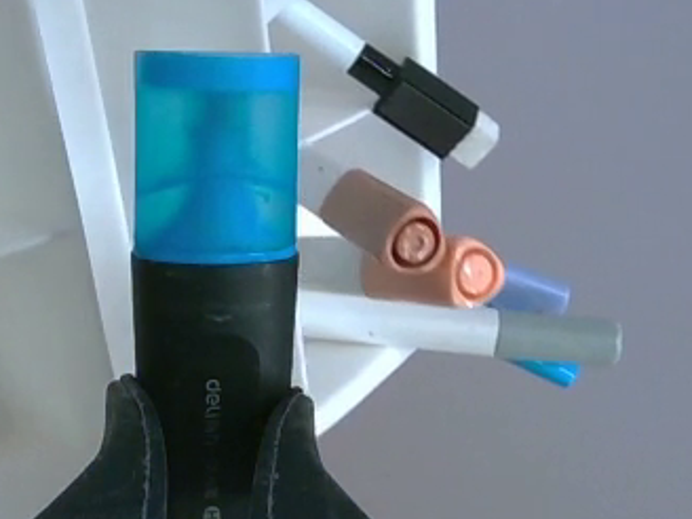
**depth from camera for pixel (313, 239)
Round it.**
19 centimeters

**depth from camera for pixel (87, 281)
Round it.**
16 centimeters

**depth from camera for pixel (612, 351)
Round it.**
22 centimeters

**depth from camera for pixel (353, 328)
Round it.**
22 centimeters

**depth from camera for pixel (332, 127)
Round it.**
20 centimeters

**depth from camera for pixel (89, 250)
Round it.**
17 centimeters

